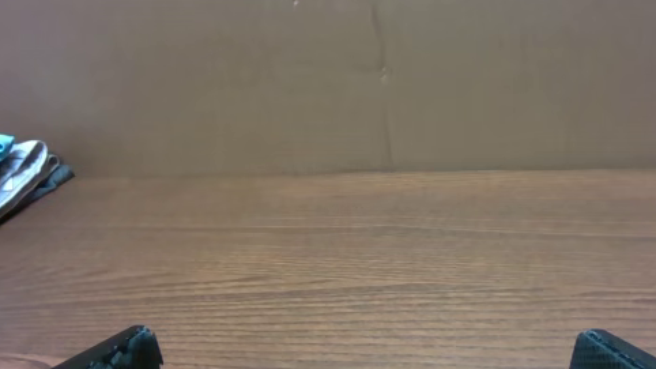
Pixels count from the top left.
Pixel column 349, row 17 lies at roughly 562 millimeters from the camera.
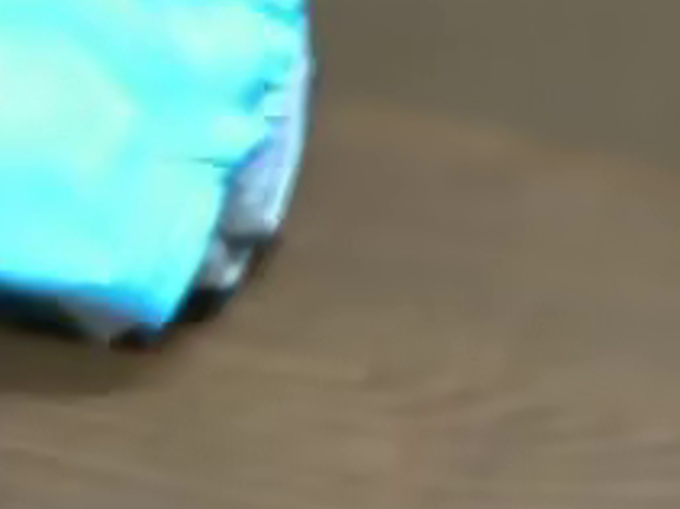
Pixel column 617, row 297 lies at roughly 467 millimeters from the camera.
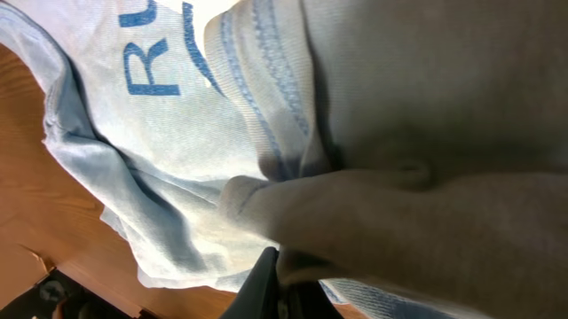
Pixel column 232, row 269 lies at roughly 171 millimeters from the camera.
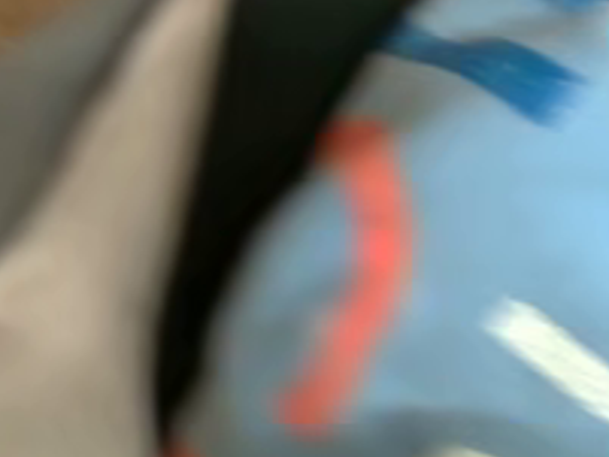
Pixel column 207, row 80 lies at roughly 180 millimeters from the camera.
